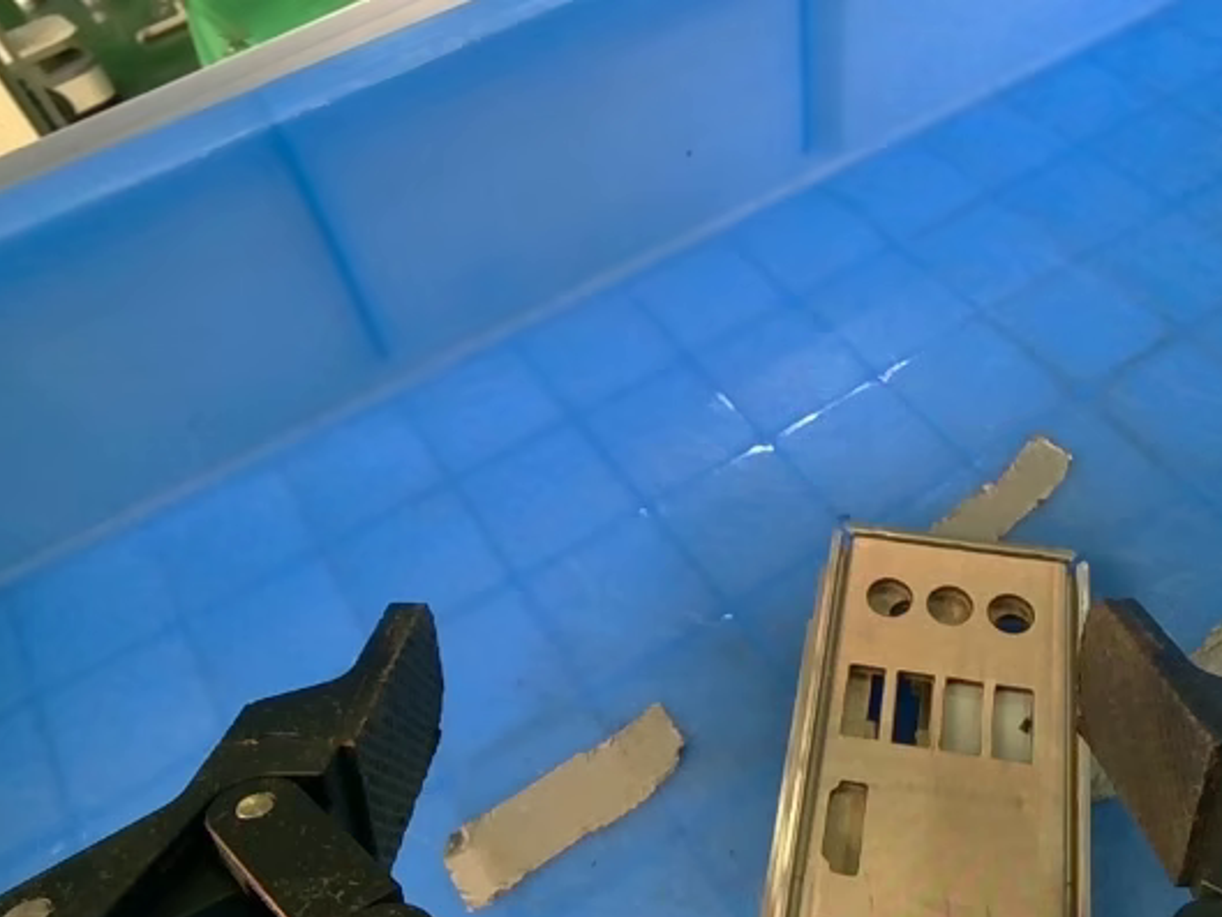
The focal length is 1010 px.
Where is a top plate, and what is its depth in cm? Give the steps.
Location: (941, 786)
Opposite edges: (783, 782), (1086, 794)
Apparent size = √((1086 - 783)² + (794 - 782)²) = 303 px
Physical size ≈ 5.0 cm
Distance from the camera = focal length × physical size / apparent size = 1010 × 5.0 / 303 = 16.7 cm
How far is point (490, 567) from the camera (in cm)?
22.2
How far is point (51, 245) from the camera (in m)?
0.191
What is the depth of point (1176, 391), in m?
0.230
